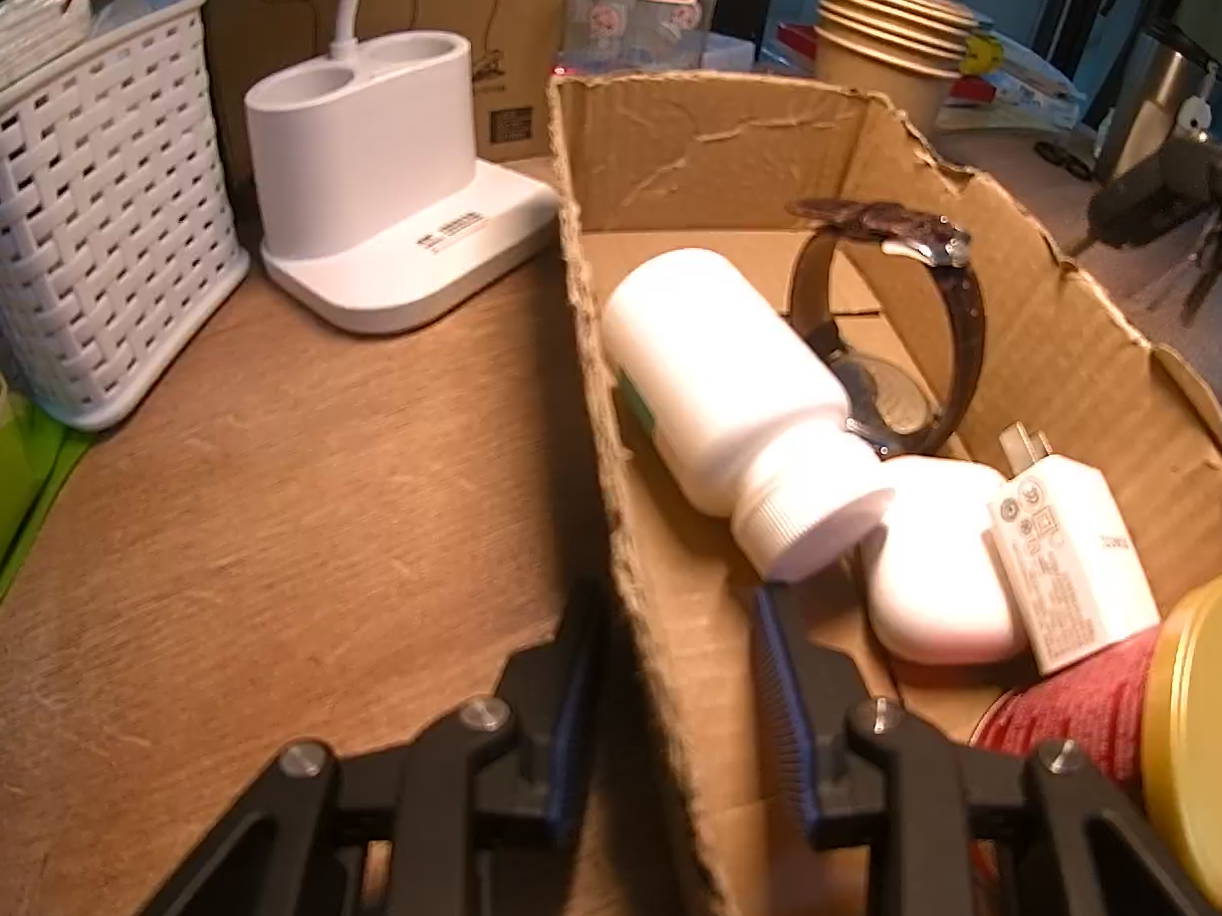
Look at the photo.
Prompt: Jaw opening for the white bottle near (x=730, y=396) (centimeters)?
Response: 4.0 cm.

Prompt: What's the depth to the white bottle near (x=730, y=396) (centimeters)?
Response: 12.0 cm.

